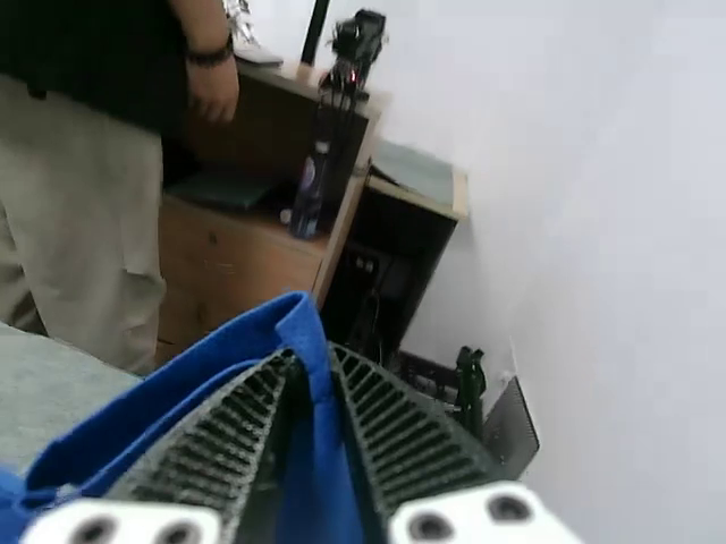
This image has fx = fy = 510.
Does the wooden cabinet seen at column 244, row 255 appear deeper in the image than the surface at column 405, row 418?
=> Yes
What's the range from the camera to the surface at column 154, row 278?
=> 75.8cm
Is the camera more than 200cm away from the surface at column 478, row 62?
=> No
Report the depth value at the surface at column 627, row 202.
=> 93.1cm
How do the surface at column 447, row 163 and the surface at column 700, row 156 compare, which is closer to the camera?
=> The surface at column 700, row 156
How far is the surface at column 627, row 202 away from the wooden cabinet seen at column 244, row 255?
=> 69.5cm
